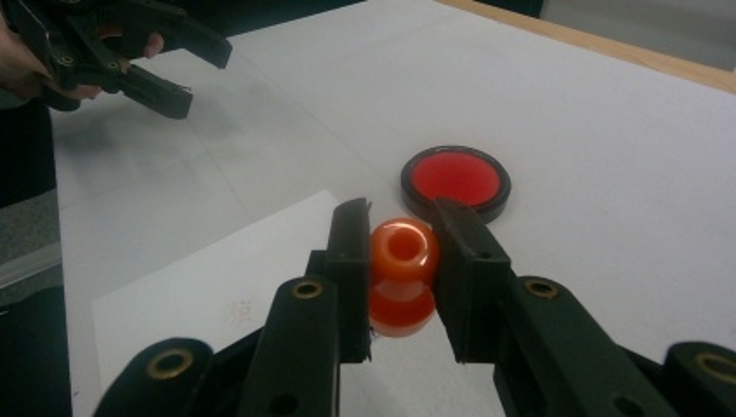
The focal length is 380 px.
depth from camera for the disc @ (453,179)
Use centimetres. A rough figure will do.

approximately 24 centimetres

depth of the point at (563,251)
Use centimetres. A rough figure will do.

approximately 21 centimetres

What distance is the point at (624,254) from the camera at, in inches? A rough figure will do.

approximately 8 inches

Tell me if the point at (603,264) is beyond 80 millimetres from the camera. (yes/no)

yes

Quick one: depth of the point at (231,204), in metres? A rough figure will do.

approximately 0.26 metres

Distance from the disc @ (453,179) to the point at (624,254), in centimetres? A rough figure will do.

approximately 10 centimetres

